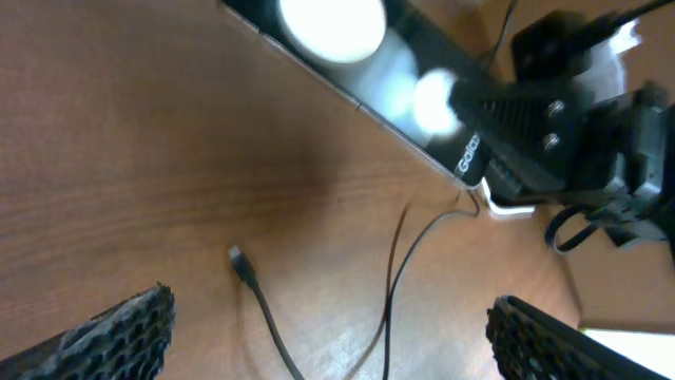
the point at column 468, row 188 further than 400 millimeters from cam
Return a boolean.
false

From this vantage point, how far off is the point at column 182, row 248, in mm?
219 millimeters

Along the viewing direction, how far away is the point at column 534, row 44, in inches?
9.5 inches

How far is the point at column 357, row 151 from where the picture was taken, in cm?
36.8 centimeters

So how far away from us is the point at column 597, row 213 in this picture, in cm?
20.3 centimeters

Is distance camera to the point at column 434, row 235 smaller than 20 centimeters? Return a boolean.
false

